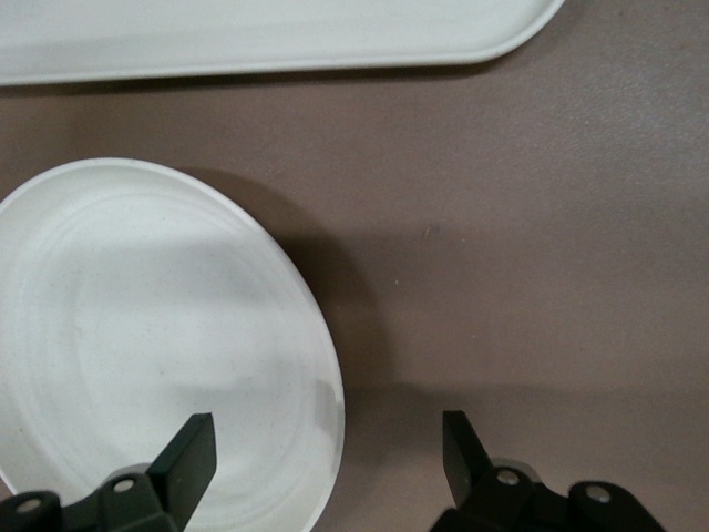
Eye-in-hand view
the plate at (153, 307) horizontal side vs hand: left
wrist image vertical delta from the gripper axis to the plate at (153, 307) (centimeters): up: 3.6
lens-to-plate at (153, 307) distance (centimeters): 20.4
